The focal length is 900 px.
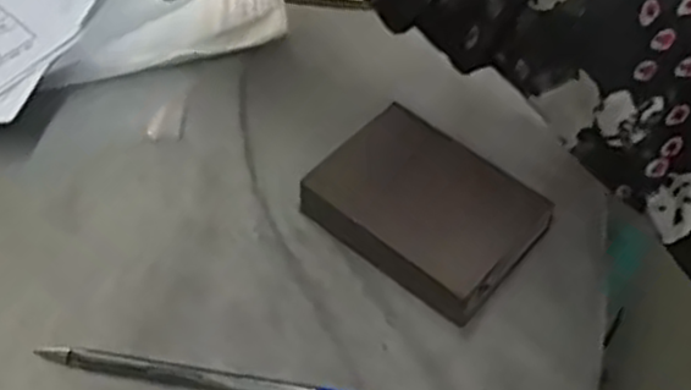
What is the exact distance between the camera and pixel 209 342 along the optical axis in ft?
1.290

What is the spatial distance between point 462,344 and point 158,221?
0.154 m

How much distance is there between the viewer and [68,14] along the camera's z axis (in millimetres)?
481

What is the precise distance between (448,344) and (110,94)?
0.219 meters

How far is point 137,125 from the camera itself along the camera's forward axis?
464 millimetres

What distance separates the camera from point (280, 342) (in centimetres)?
39.1

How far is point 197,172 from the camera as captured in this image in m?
0.445

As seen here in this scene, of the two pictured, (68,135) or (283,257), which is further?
(68,135)

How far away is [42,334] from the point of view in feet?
1.305

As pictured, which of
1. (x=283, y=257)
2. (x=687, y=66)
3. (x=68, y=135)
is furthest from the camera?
(x=68, y=135)

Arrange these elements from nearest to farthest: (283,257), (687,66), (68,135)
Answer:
(687,66) → (283,257) → (68,135)

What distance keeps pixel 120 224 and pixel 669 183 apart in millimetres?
253

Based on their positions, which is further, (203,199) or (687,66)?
(203,199)

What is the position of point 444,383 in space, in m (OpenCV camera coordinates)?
(0.043, 0.079, 0.377)

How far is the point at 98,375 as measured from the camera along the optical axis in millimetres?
383

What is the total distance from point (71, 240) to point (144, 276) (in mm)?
41

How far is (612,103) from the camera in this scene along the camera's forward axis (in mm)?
308

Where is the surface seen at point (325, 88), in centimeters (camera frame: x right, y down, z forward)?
(-1.0, -5.7, 48.9)

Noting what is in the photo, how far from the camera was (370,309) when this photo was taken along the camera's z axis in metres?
0.398

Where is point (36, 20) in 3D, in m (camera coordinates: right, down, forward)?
(-0.157, -0.089, 0.479)

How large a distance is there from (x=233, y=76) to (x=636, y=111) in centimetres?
24.0

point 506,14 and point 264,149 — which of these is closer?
point 506,14

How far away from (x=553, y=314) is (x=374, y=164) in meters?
0.107
